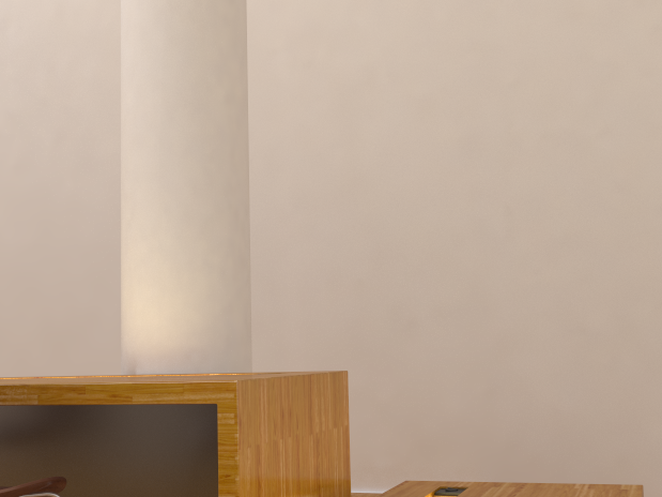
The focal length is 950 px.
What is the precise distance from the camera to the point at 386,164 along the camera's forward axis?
4607 mm

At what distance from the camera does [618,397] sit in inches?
164

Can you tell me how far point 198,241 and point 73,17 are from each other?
9.18 ft

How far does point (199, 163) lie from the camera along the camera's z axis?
9.92 feet

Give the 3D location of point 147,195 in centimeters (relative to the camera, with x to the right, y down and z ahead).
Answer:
(-58, -17, 302)

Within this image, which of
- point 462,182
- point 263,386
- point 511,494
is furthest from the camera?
point 462,182

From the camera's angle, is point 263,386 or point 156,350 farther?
point 156,350

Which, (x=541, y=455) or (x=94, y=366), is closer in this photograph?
(x=541, y=455)

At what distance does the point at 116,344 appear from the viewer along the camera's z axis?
16.4ft

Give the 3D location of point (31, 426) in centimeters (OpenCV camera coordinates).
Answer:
(-95, 56, 301)

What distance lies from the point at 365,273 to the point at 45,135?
2.01 metres

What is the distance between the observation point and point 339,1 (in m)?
4.77

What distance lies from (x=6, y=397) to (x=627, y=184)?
2.97 metres

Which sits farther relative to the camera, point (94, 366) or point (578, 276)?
point (94, 366)

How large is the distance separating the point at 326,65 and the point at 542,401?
1939mm

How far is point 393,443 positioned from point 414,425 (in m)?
0.14

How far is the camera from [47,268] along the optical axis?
5.18 m

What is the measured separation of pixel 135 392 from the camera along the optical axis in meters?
2.08

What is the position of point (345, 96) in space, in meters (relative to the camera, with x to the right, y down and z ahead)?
(0.07, -0.75, 4.71)

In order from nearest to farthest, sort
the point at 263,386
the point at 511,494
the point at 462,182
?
1. the point at 263,386
2. the point at 511,494
3. the point at 462,182

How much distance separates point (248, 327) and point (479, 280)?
1.61m

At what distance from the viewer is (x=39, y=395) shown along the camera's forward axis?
7.10ft

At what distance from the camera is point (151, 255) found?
9.82ft
